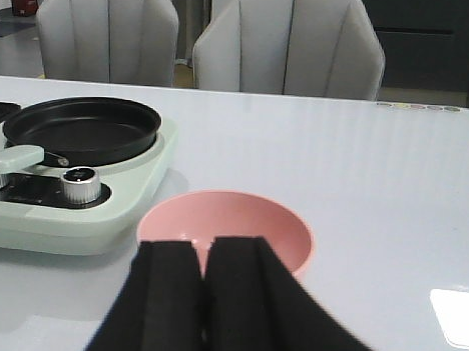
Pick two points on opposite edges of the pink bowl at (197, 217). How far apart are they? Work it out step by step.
True size ≈ 13.1 cm
Opposite edges: (138, 227), (312, 234)
Size in pixels = √((312 − 138)² + (234 − 227)²) = 174 px
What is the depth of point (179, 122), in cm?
75.9
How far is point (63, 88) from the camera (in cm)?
91.4
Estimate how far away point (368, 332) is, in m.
0.361
